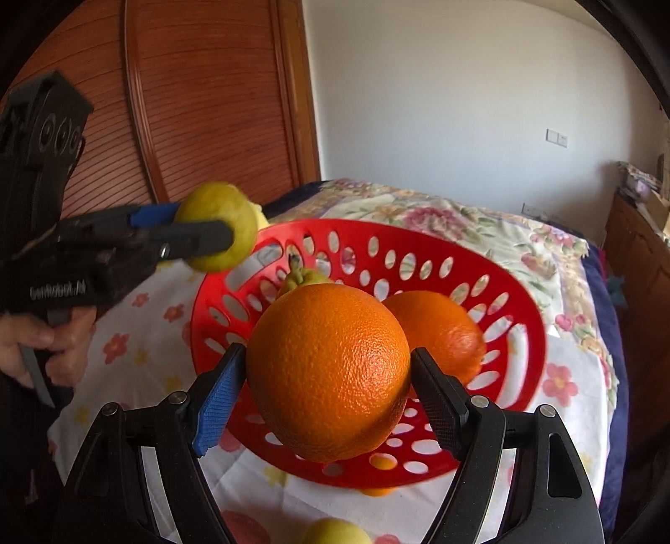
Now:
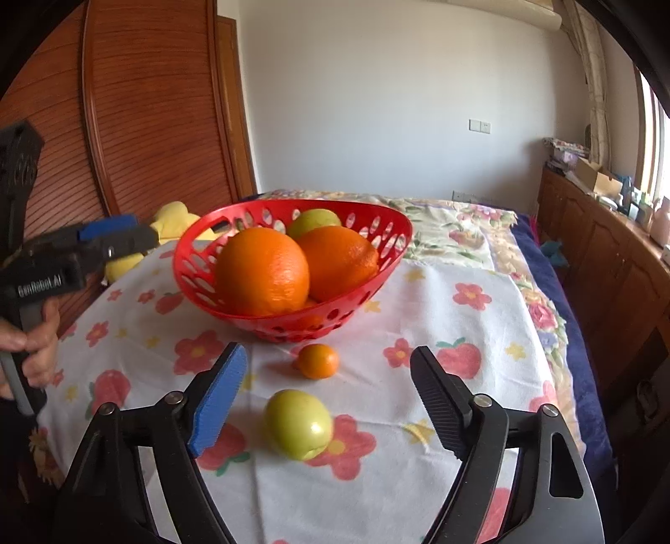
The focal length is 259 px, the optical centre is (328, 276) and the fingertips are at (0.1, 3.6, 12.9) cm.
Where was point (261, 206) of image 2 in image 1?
[327, 226]
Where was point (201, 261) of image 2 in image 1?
[236, 305]
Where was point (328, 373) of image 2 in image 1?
[383, 491]
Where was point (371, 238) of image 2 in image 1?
[471, 303]
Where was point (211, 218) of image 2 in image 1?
[257, 239]
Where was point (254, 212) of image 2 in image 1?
[317, 235]
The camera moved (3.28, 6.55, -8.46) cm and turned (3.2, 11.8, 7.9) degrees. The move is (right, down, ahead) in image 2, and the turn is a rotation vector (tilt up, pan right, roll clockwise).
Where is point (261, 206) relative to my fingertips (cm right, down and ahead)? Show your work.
Match in image 1: (327, 226)
Lens distortion: too large to triangulate
Depth by eye ≈ 34.1 cm
Right of the camera ≈ -9.3 cm
Down from the camera ≈ -9.8 cm
Offset = (right, down, depth) - fingertips = (-9.3, -9.8, 34.1) - (0.1, 3.6, 12.9) = (-9.4, -13.4, 21.2) cm
Between the fingers? no
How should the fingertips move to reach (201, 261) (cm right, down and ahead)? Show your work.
Match in image 1: (236, 305)
Lens distortion: small
Without the rotation = (236, 305) rotated by (-3.2, -11.8, -7.9) degrees = (176, 341)
Disparity in y = 341 - 261 = 80 px
Pixels from centre = 341 - 276 = 65 px
Depth = (focal length · move down - pixels from centre · move ahead) / disparity = (259 · 6.55 - 65 · (-8.46)) / 80 = (1696.45 - (-549.9)) / 80 = 2246.35 / 80 = 28.1 cm
Right of the camera ≈ -15.2 cm
Down from the camera ≈ -1.8 cm
Offset = (right, down, depth) - fingertips = (-15.2, -1.8, 28.1) - (0.1, 3.6, 12.9) = (-15.3, -5.4, 15.2) cm
Between the fingers? no
